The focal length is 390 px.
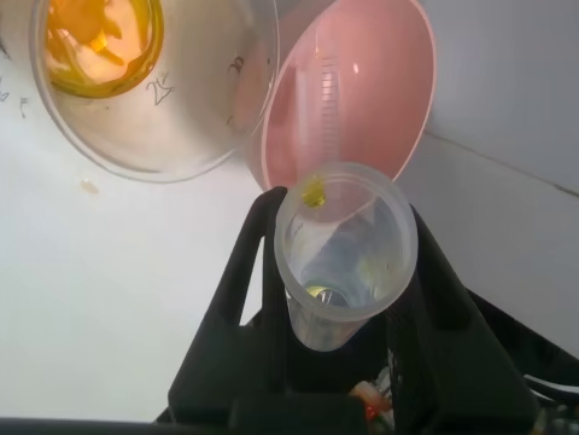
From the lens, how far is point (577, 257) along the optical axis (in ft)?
1.362

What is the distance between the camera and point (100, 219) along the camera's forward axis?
24.4 cm

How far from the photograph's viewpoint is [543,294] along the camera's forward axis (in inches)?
20.43

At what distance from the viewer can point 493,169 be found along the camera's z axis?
0.412m

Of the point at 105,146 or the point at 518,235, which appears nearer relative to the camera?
the point at 105,146

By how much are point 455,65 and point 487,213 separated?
215 millimetres

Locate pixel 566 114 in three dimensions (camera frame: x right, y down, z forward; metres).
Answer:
(0.213, -0.079, 0.294)

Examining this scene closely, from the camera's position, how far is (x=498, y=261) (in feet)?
1.798

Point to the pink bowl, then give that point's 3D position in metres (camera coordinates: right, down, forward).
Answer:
(386, 73), at (0.070, -0.104, 0.281)

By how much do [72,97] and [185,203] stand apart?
3.92 inches

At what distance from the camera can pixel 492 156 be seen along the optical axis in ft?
1.302

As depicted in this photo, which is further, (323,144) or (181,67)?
(323,144)

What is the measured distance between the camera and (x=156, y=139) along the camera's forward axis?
241 mm

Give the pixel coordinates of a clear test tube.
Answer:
(344, 248)

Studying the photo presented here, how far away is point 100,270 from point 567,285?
0.511 m

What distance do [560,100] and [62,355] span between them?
40.8 cm

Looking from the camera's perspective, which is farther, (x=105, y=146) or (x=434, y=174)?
(x=434, y=174)

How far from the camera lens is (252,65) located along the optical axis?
9.22 inches

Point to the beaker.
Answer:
(145, 85)

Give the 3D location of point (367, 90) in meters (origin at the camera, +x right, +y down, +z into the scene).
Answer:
(0.059, -0.096, 0.294)
